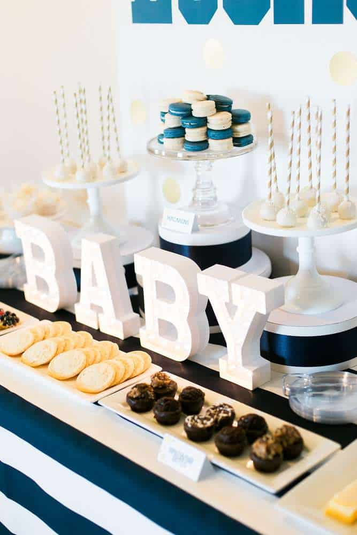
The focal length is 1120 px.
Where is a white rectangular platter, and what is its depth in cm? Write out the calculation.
Location: (243, 461)
Opposite edges: (101, 399), (316, 465)
Size in pixels = sqrt((316 - 101)**2 + (465 - 399)**2) = 225 px
Physical size ~ 34.8 cm
Distance = focal length * physical size / size in pixels = 1120 * 34.8 / 225 = 173.2 cm
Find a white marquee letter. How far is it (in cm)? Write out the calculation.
Location: (241, 319)
Opposite edges: (234, 269), (252, 389)
Size in pixels = sqrt((252 - 234)**2 + (389 - 269)**2) = 121 px
Physical size ~ 20.9 cm
Distance = focal length * physical size / size in pixels = 1120 * 20.9 / 121 = 193.5 cm
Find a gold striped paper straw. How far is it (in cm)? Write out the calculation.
Location: (270, 149)
Opposite edges: (268, 102), (270, 199)
Size in pixels = sqrt((270 - 268)**2 + (199 - 102)**2) = 97 px
Physical size ~ 17.3 cm
Distance = focal length * physical size / size in pixels = 1120 * 17.3 / 97 = 199.8 cm
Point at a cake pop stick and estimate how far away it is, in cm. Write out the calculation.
Location: (320, 208)
Opposite edges: (318, 228), (319, 107)
Size in pixels = sqrt((319 - 318)**2 + (228 - 107)**2) = 121 px
Physical size ~ 20.6 cm
Distance = focal length * physical size / size in pixels = 1120 * 20.6 / 121 = 190.7 cm
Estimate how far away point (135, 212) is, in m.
2.591
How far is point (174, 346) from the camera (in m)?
2.059
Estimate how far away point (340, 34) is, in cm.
204.6
